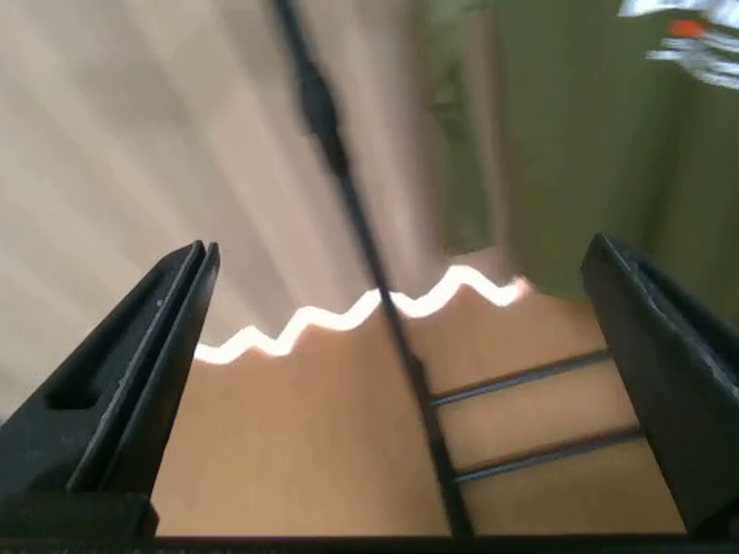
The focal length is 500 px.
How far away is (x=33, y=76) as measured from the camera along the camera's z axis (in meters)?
0.60

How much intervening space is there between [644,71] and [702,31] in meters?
0.05

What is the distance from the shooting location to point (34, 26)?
564 mm

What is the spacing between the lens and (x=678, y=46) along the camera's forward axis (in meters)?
0.37

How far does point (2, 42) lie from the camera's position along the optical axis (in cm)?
56.8

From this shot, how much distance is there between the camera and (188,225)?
0.82m

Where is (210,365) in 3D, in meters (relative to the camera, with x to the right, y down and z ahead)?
(-0.370, 0.203, 1.149)

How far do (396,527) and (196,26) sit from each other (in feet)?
2.73

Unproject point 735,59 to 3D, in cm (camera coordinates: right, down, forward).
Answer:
(25.9, -15.5, 35.7)

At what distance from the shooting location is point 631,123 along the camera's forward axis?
1.438 ft

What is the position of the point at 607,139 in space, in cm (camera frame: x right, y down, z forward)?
(21.6, -12.6, 46.0)

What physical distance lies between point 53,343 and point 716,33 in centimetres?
112.6

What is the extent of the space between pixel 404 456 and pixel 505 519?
20.3 centimetres

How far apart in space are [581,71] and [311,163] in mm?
449

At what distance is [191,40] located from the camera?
612 millimetres

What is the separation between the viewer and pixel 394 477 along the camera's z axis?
91.7cm

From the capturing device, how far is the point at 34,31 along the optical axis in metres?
0.57

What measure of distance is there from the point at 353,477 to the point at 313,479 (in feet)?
0.26
